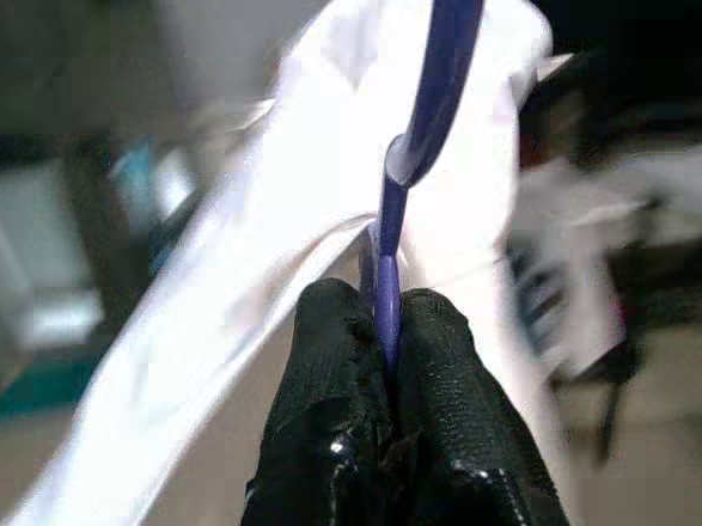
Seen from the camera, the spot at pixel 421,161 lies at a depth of 68 millimeters.
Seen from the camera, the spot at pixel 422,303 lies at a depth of 82 millimeters.
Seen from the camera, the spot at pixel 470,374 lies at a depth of 63 millimeters.
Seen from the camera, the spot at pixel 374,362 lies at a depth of 70 millimeters.
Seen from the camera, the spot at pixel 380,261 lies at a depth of 90 millimeters.
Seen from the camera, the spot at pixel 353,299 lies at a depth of 85 millimeters.
